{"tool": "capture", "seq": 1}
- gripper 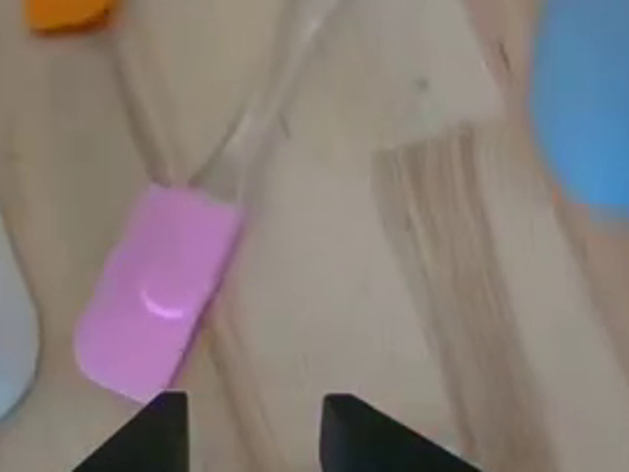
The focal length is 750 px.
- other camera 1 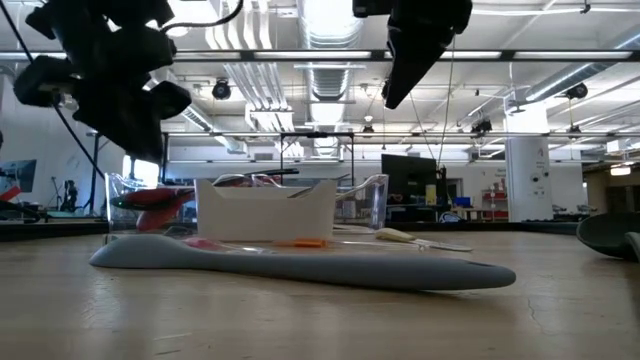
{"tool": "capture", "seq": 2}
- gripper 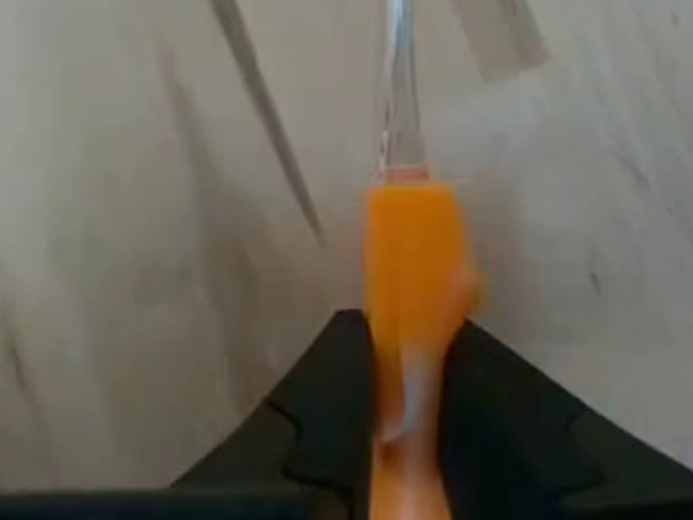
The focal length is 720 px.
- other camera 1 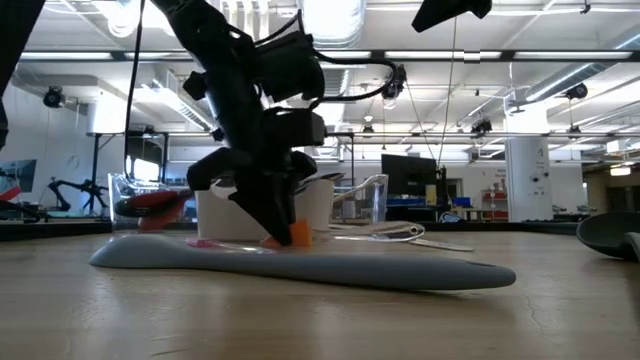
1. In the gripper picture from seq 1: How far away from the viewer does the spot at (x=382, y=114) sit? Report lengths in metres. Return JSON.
{"result_m": 0.226}
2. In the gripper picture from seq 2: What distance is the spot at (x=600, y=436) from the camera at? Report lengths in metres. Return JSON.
{"result_m": 0.069}
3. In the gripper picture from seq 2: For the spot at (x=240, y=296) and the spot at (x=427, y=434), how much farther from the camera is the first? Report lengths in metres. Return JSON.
{"result_m": 0.020}
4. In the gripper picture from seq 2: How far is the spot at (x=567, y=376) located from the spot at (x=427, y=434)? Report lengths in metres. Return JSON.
{"result_m": 0.029}
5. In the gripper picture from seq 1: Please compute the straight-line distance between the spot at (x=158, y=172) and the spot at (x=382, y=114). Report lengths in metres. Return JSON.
{"result_m": 0.068}
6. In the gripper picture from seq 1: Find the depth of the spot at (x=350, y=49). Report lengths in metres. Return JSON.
{"result_m": 0.231}
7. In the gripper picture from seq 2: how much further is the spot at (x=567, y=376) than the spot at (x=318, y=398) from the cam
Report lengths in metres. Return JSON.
{"result_m": 0.037}
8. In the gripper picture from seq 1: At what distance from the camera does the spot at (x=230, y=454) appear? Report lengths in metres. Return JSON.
{"result_m": 0.202}
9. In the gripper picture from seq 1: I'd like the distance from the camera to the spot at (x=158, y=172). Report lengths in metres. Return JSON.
{"result_m": 0.223}
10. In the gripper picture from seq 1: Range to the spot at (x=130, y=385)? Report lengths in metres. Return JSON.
{"result_m": 0.203}
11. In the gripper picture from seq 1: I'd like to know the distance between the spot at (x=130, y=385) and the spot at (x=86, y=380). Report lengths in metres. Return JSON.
{"result_m": 0.015}
